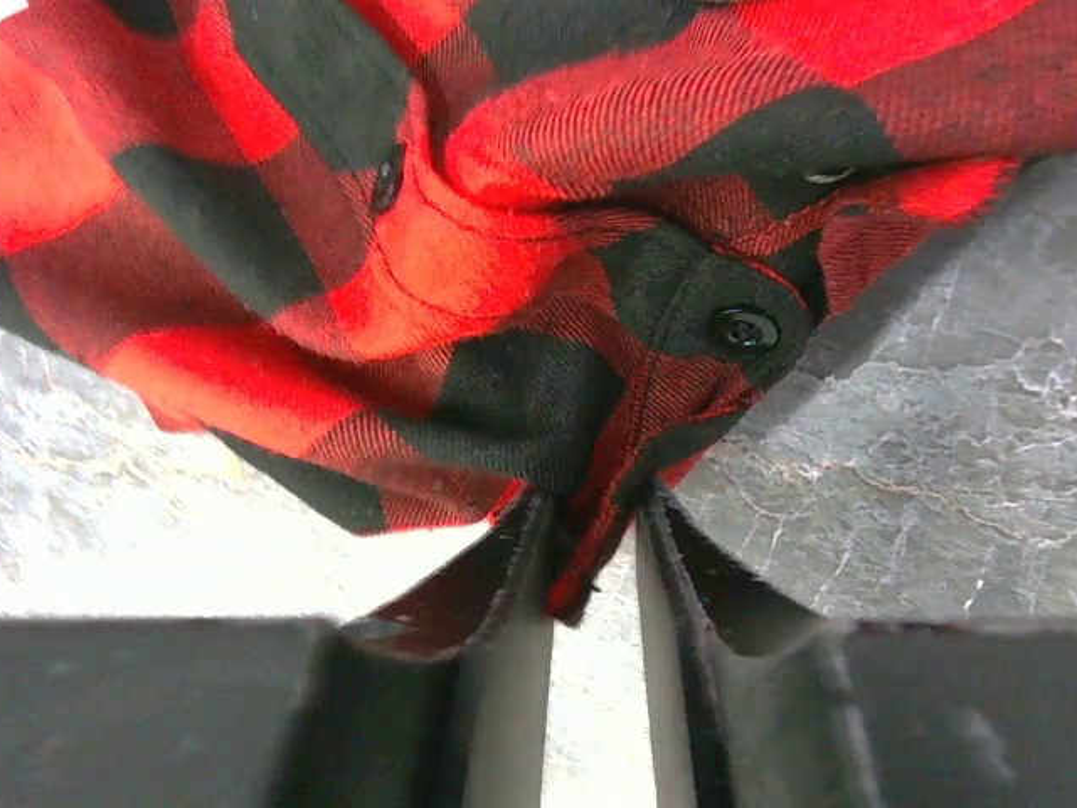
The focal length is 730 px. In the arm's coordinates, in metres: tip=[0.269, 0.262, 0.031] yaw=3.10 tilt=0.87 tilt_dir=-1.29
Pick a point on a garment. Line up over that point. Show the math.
Garment: at (446, 239)
Going straight down, the gripper lands at: (596, 488)
Error right in the picture ≈ -0.015 m
Error up in the picture ≈ 0.046 m
Picture right, in the arm's axes = (cos(yaw), sin(yaw)) = (cos(3.10), sin(3.10)) = (-0.999, 0.042)
Picture up, in the arm's axes = (-sin(yaw), cos(yaw)) = (-0.042, -0.999)
Move = error right × picture right + error up × picture up = -0.015 × (-0.999, 0.042) + 0.046 × (-0.042, -0.999) = (0.013, -0.047) m
Target = tip + move = (0.269, 0.262) + (0.013, -0.047) = (0.282, 0.215) m
Distance to move = √(0.013² + (-0.047)²) = 0.049 m
Lined up before moving (within 0.02 m)? 0.049 ≥ 0.02, so no
